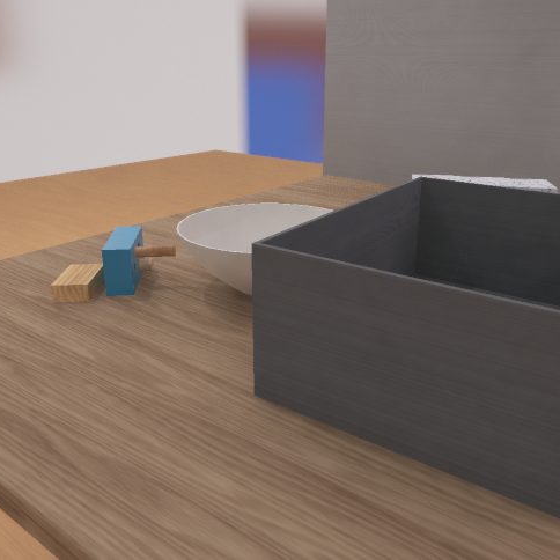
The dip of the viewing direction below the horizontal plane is 22 degrees.
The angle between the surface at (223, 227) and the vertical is 35 degrees.
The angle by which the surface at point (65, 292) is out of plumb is 0 degrees.
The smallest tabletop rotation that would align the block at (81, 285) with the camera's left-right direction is 88 degrees.
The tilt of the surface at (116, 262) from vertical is 0 degrees.
